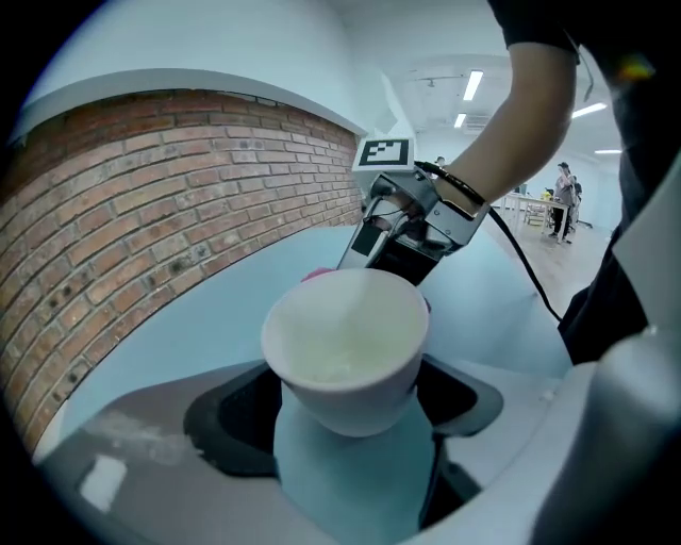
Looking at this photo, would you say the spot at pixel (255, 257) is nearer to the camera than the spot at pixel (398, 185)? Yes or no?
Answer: No.
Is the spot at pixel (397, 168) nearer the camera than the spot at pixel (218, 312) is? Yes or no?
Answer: Yes.
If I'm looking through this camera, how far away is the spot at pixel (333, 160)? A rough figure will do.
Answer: The spot at pixel (333, 160) sits 94 centimeters from the camera.
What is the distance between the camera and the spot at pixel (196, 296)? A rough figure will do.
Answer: The camera is separated from the spot at pixel (196, 296) by 34 centimeters.
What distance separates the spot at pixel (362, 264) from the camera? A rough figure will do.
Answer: Along the camera's viewing axis, the spot at pixel (362, 264) is 15 centimeters out.
